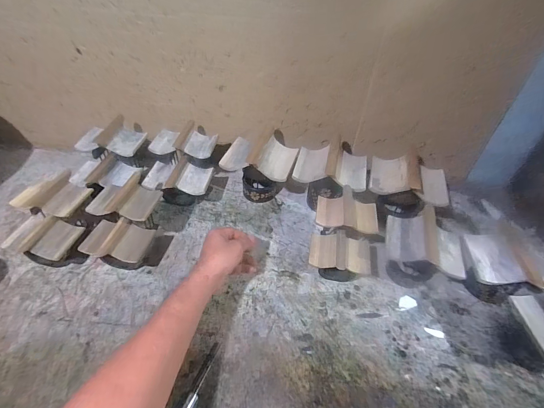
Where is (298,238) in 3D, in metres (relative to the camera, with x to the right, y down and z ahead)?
(0.056, 0.074, 0.623)

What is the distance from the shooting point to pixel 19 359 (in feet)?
1.350

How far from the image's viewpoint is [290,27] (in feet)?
1.927

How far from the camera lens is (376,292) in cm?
54.4

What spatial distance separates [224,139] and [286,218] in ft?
0.845

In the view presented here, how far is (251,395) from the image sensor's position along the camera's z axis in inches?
16.16

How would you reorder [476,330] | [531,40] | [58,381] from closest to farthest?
[58,381] → [476,330] → [531,40]

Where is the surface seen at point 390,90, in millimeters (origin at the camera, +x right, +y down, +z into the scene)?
(266, -256, 658)

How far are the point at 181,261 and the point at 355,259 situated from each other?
0.332 metres

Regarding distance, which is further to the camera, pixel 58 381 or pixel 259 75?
pixel 259 75

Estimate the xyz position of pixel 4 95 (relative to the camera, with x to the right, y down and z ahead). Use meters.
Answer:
(-0.697, -0.283, 0.753)

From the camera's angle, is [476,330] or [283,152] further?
[283,152]

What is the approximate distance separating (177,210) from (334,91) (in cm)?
44.9

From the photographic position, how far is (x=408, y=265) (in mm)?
560

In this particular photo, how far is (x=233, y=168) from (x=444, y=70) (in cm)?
50.8

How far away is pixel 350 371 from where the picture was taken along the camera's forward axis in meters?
0.442

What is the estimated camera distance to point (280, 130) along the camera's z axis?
725 mm

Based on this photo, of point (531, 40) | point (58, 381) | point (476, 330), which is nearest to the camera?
point (58, 381)

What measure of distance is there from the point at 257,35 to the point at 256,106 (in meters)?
0.147

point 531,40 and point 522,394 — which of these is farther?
point 531,40

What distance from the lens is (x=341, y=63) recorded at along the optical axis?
24.70 inches

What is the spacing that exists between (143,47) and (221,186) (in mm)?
349

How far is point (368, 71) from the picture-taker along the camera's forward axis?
635mm
